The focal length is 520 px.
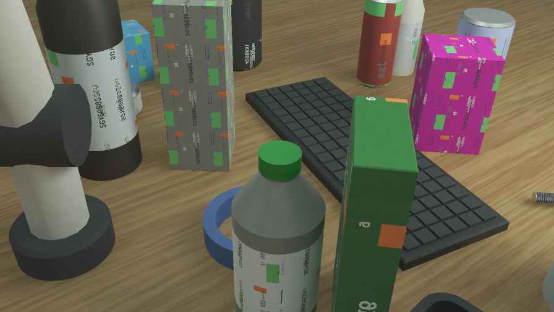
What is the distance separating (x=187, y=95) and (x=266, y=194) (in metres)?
0.223

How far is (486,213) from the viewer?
0.514m

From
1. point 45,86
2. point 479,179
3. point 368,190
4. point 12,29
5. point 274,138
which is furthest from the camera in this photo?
point 274,138

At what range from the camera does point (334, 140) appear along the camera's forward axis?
627 millimetres

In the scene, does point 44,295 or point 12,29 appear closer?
point 12,29

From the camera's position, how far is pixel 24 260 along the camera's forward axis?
0.442 metres

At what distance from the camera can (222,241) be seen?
0.466m

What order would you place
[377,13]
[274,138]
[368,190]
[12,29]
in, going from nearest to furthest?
[368,190] → [12,29] → [274,138] → [377,13]

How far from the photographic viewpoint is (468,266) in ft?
1.569

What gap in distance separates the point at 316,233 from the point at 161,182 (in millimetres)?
262

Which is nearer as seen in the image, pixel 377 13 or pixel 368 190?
pixel 368 190

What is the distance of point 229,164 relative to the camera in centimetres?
58.7

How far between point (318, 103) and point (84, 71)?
31.3 cm

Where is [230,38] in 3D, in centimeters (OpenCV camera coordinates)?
(-5.0, -12.7, 55.6)

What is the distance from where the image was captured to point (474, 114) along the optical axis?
1.971ft

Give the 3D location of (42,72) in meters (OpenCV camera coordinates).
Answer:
(-0.168, -0.060, 0.370)

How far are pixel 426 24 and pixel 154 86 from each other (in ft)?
1.804

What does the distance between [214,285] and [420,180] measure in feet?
0.821

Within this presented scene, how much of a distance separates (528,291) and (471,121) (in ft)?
0.723

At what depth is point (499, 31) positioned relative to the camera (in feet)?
2.296

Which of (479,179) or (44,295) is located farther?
(479,179)

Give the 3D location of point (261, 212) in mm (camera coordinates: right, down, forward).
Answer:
(-11, 39, 353)

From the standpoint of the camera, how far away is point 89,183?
57.0 centimetres
